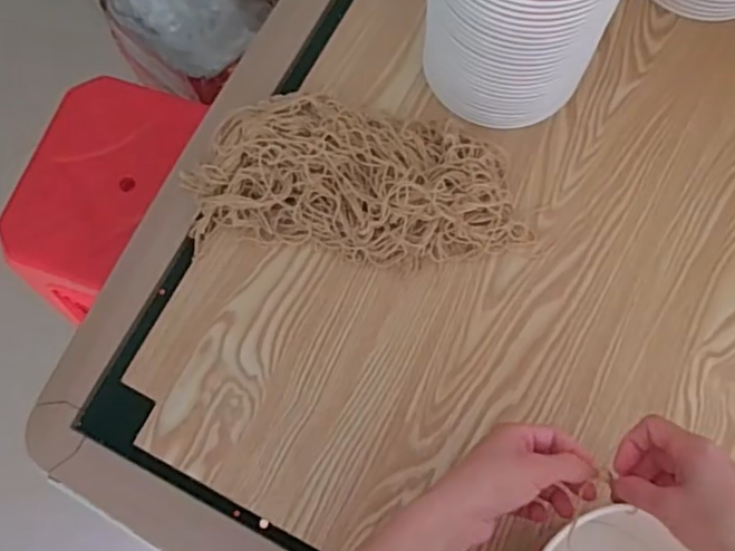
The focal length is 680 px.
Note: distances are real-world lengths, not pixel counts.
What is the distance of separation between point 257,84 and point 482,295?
0.32 metres

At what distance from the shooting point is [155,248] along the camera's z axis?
67.4cm

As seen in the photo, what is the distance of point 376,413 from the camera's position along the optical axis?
0.62 meters

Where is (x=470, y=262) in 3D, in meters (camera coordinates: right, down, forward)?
(0.098, -0.012, 0.654)

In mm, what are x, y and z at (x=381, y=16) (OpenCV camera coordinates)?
(16, -279, 731)

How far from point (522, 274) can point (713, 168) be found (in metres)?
0.22

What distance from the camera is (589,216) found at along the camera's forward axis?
2.185ft

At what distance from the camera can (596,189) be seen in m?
0.67

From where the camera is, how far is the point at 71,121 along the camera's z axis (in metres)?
0.89

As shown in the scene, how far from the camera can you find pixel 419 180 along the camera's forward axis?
2.056 feet

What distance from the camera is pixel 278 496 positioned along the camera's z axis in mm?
605

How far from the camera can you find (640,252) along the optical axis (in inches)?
25.73

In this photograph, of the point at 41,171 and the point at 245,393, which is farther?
the point at 41,171

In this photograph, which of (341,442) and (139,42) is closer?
(341,442)

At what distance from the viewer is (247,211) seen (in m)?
0.65

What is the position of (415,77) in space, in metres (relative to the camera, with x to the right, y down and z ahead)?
(0.050, -0.208, 0.717)

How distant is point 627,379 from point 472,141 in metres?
0.26

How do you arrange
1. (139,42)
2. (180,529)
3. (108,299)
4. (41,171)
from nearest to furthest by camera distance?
(180,529), (108,299), (41,171), (139,42)

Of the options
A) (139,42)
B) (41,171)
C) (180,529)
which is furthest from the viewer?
(139,42)

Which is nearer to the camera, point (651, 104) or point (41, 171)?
point (651, 104)

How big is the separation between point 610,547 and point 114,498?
43.8 centimetres

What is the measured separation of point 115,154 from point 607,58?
23.60 inches
